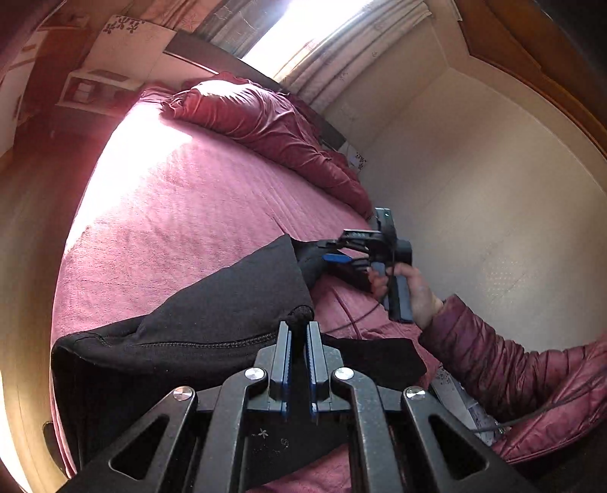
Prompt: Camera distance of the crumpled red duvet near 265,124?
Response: approx. 39.7 in

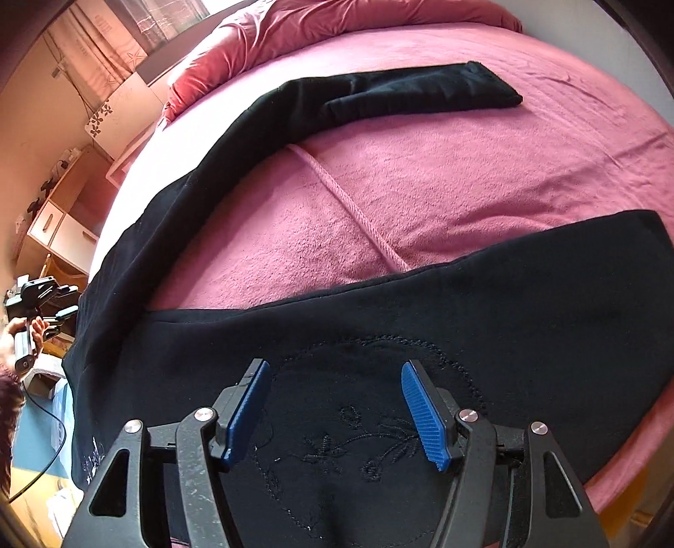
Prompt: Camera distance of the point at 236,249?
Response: approx. 9.1 in

